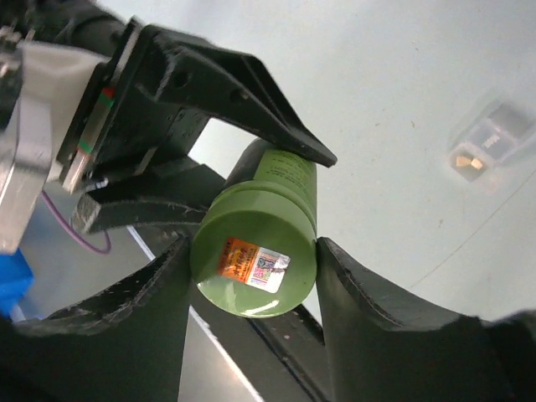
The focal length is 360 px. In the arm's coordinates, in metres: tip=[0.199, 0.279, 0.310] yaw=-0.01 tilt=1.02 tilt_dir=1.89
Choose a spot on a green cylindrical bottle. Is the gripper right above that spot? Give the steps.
Green cylindrical bottle: pixel (252, 257)
Where the gripper would land: (255, 243)
Gap right in the picture ≈ 0.008 m
Gap up in the picture ≈ -0.004 m
Picture right, in the arm's axes = (cos(yaw), sin(yaw)) = (cos(-0.01), sin(-0.01)) = (1.000, -0.010)
Picture up, in the arm's axes = (-sin(yaw), cos(yaw)) = (0.010, 1.000)
Move = gap right × picture right + gap up × picture up = 0.008 × (1.000, -0.010) + (-0.004) × (0.010, 1.000) = (0.008, -0.004) m
New position = tip + move = (0.199, 0.279) + (0.008, -0.004) = (0.207, 0.275) m
Distance to move = √(0.008² + (-0.004)²) = 0.009 m
Lined up (within 0.02 m)? 0.009 < 0.02, so yes
